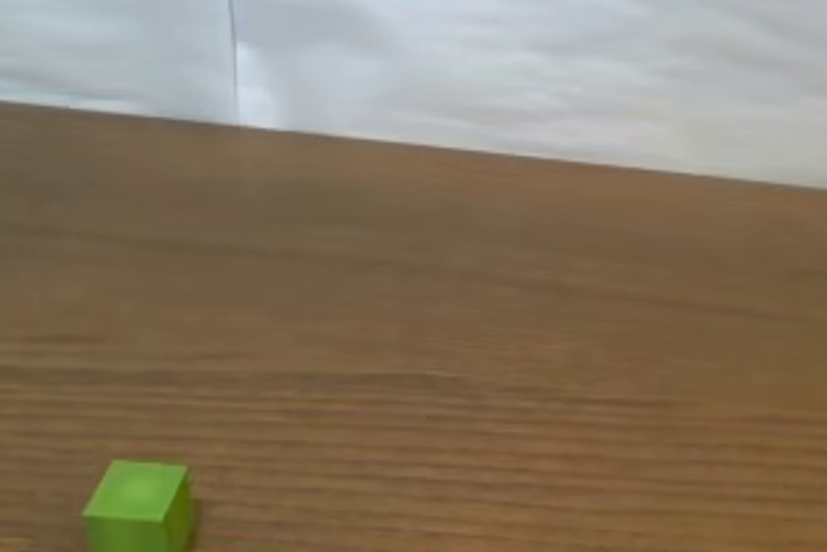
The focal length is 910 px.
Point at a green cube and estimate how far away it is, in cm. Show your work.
Pixel: (140, 506)
Edges: (84, 512), (192, 522)
Apparent size = √((192 - 84)² + (522 - 512)²) = 108 px
Real size ≈ 3.5 cm
Distance = focal length × real size / apparent size = 910 × 3.5 / 108 = 29.5 cm
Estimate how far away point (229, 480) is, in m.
0.350
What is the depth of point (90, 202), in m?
0.525
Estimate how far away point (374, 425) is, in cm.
38.4
